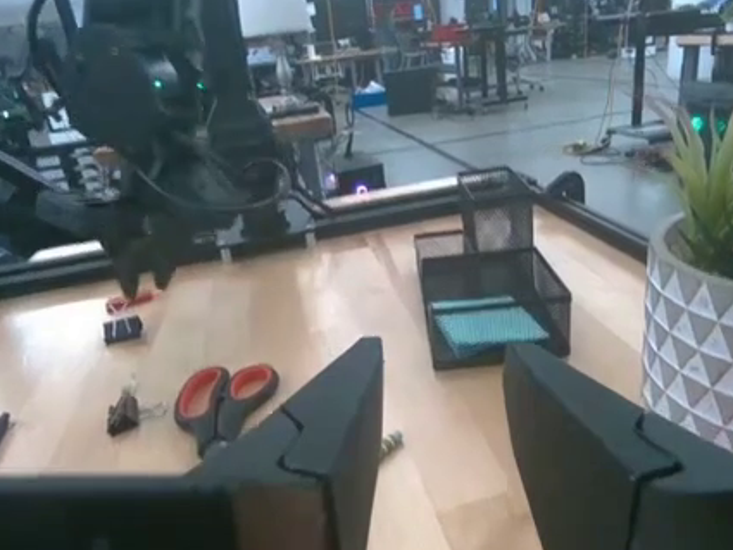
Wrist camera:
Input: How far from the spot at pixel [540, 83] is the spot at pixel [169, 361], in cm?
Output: ~458.8 centimeters
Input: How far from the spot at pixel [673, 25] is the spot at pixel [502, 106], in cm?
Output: ~143.4 centimeters
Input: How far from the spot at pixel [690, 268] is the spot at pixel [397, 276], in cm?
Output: ~35.4 centimeters
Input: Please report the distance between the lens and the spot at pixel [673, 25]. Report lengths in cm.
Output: ~328.9 centimeters
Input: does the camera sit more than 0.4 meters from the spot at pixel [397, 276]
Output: yes
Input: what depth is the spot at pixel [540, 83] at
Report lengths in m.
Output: ~4.470 meters
